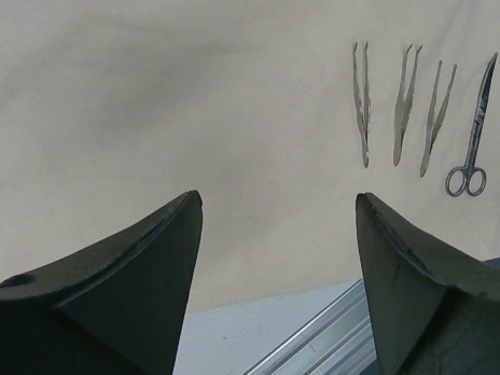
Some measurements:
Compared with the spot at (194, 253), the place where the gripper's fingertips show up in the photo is higher.
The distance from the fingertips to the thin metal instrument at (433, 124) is 10.2 inches.
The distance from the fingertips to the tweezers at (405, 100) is 9.2 inches.
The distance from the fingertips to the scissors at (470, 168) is 12.1 inches.
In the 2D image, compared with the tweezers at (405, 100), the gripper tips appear lower.
